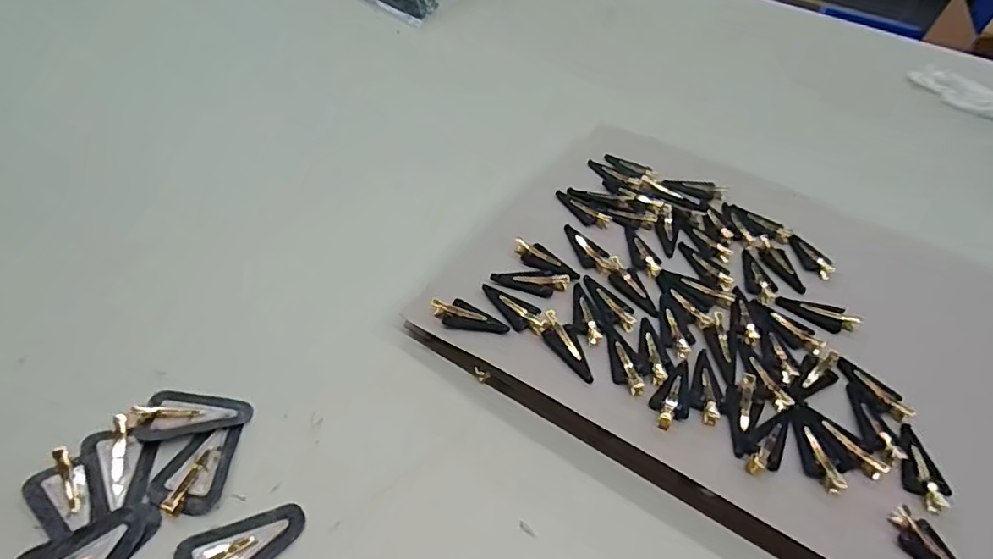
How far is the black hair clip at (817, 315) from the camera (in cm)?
44.7
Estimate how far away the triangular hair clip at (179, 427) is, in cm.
36.5
